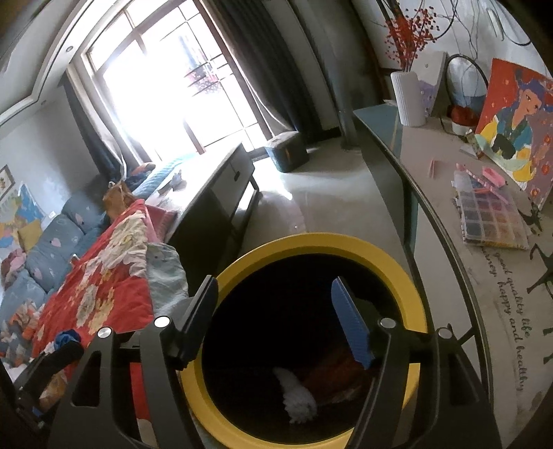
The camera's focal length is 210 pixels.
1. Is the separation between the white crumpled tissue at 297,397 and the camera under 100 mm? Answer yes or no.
no
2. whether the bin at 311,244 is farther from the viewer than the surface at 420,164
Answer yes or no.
no
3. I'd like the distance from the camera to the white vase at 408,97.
49.6 cm
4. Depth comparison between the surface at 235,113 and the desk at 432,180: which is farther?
the surface at 235,113
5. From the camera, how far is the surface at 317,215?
112.7 cm
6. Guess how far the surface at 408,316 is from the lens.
15.2 cm
